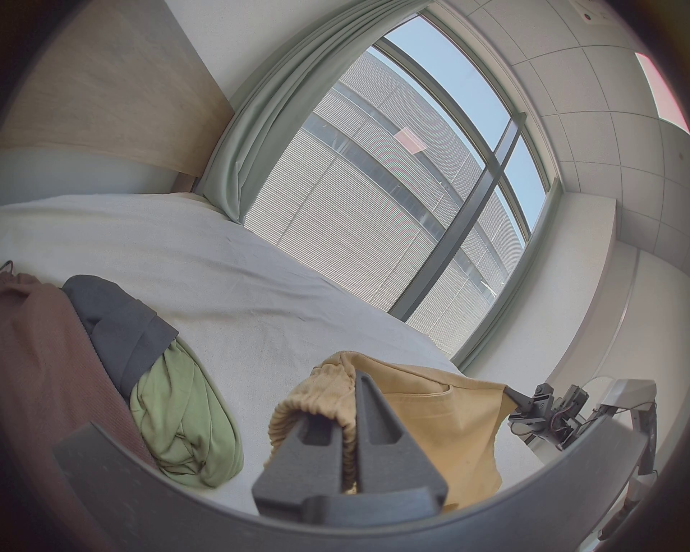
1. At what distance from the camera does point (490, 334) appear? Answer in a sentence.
The z-distance from the camera to point (490, 334) is 61.0 in.
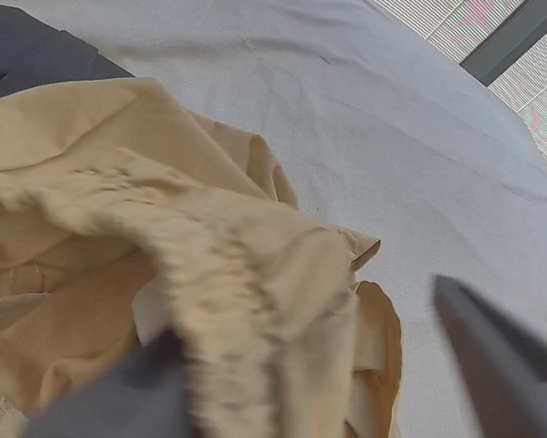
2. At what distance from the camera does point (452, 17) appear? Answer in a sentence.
The z-distance from the camera to point (452, 17) is 39.0 in.
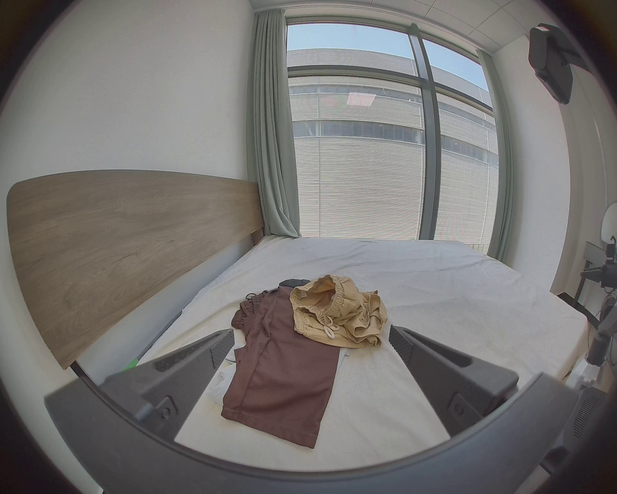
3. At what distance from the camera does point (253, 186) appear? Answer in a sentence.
The z-distance from the camera to point (253, 186) is 49.5 in.
